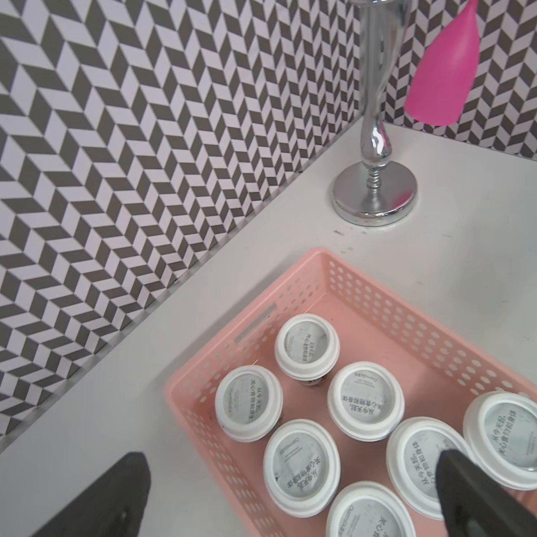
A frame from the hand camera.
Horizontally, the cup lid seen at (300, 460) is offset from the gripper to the right.
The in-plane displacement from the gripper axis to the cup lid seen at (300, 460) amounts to 2.2 centimeters right and 17.2 centimeters down.
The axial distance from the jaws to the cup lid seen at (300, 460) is 11.8 centimeters.
